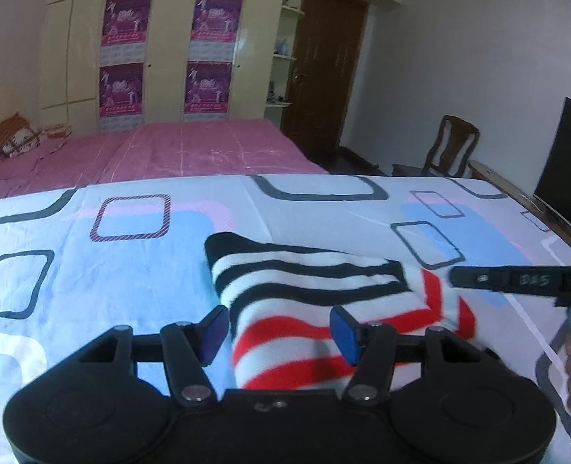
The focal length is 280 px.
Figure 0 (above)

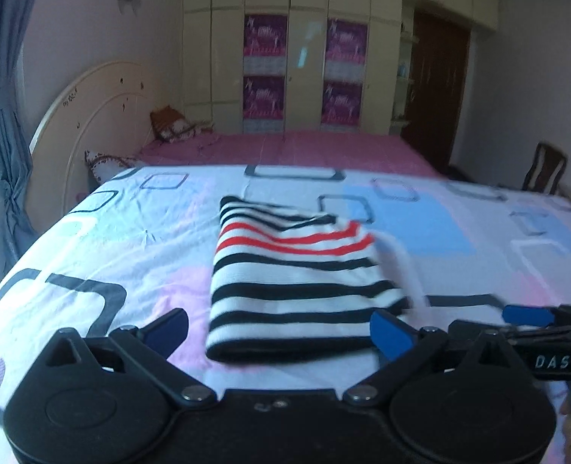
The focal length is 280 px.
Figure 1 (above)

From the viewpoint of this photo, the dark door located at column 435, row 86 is 2780 mm away.
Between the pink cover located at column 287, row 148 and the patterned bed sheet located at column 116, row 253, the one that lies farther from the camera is the pink cover.
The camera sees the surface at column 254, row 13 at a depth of 1976 mm.
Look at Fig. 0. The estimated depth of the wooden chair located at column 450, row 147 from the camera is 2001 mm.
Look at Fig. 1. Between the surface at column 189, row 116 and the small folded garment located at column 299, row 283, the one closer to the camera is the small folded garment located at column 299, row 283.
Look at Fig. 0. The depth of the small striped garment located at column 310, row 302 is 201 mm.
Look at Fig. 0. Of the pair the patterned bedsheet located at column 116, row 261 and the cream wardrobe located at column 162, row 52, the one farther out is the cream wardrobe.
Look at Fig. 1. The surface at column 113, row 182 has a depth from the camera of 617 mm.
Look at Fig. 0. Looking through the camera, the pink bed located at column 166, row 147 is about 1241 mm away.
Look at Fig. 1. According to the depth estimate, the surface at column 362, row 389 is 59 mm from the camera.
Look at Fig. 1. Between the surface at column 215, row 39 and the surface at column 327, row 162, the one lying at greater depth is the surface at column 215, row 39.
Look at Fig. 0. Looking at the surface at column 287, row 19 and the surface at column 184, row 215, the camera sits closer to the surface at column 184, row 215.
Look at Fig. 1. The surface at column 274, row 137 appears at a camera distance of 2000 mm.
